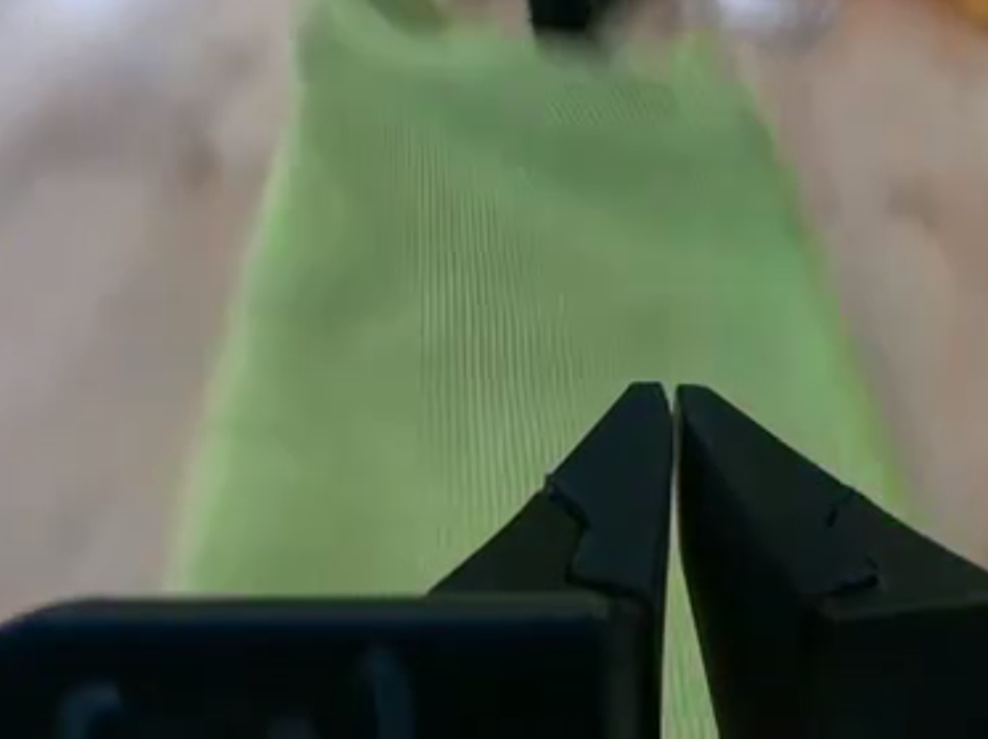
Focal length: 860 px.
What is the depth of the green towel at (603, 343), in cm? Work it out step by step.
Physical span ≈ 17.1 cm
Edges: (249, 253), (870, 411)
Span in the image = sqrt((870 - 249)^2 + (411 - 253)^2) = 641 px
Distance from the camera = focal length * physical span / span in the image = 860 * 17.1 / 641 = 22.9 cm
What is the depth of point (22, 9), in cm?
30.4
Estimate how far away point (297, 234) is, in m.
0.237
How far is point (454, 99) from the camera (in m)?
0.291
